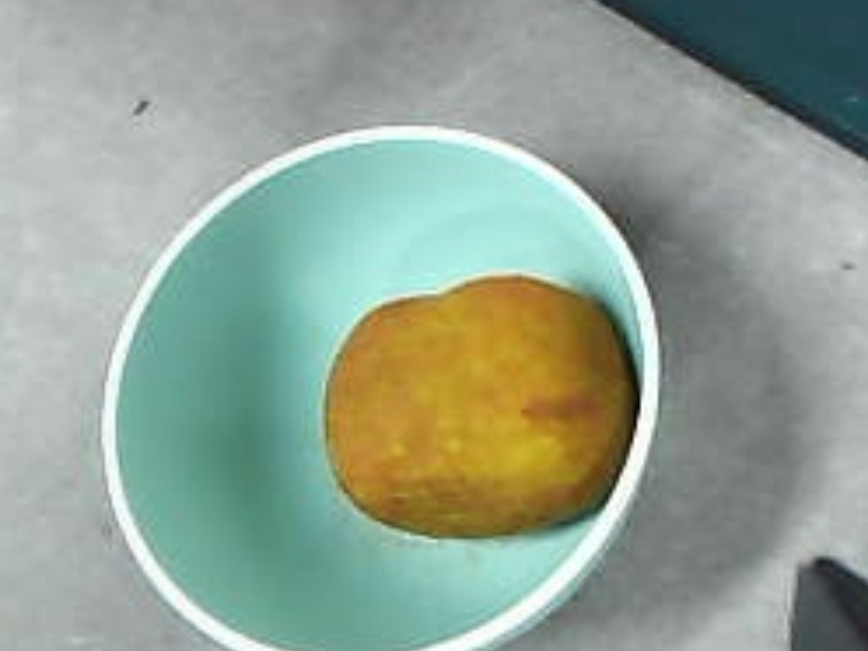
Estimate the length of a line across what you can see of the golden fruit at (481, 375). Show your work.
Real span ~ 5.5 cm
Edges: (481, 278), (481, 537)
Apparent span = 537 - 278 = 259 px
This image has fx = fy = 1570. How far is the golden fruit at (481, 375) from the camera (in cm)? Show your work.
Depth = focal length * real span / apparent span = 1570 * 5.5 / 259 = 33.3 cm
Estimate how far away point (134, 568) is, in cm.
38.6
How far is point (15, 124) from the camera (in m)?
0.452
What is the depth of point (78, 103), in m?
0.449
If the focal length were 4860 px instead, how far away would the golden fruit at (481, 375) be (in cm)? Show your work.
Depth = focal length * real span / apparent span = 4860 * 5.5 / 259 = 103.2 cm
